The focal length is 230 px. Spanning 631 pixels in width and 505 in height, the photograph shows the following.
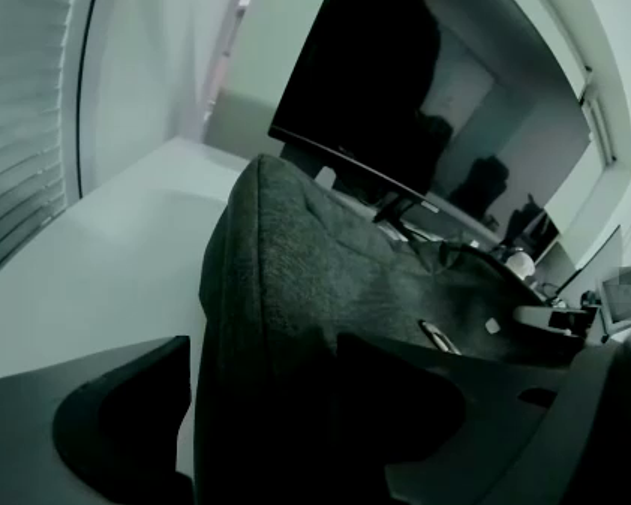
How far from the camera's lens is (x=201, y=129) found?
593 millimetres

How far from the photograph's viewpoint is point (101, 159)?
0.21 metres

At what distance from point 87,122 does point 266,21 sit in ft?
1.57

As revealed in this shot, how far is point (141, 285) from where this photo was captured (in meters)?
0.15

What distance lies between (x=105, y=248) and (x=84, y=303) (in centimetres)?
6.2

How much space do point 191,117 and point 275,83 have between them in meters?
0.26

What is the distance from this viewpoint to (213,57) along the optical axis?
1.520 ft

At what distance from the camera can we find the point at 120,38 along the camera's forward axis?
0.13 m

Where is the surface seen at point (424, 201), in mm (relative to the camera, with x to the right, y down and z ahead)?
(197, -86, 394)

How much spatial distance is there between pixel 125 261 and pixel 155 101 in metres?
0.33

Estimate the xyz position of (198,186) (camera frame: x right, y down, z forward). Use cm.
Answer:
(-17.0, -9.7, 29.3)

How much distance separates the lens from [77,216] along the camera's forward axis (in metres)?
0.15

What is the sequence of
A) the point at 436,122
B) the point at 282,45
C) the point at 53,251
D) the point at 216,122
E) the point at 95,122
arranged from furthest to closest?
the point at 216,122 > the point at 282,45 > the point at 436,122 > the point at 95,122 > the point at 53,251

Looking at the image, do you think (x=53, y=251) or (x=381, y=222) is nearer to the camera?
(x=53, y=251)

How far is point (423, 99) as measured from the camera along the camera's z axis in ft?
0.88

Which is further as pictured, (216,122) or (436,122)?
(216,122)

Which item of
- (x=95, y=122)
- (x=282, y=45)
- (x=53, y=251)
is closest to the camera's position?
(x=53, y=251)

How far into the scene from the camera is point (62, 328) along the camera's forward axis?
0.09 m

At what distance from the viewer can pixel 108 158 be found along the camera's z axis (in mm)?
221

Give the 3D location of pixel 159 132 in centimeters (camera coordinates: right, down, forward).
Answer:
(-31.5, -25.0, 35.5)

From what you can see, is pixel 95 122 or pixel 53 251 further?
pixel 95 122

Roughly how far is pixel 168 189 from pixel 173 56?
0.28m

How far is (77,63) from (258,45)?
44.2 cm
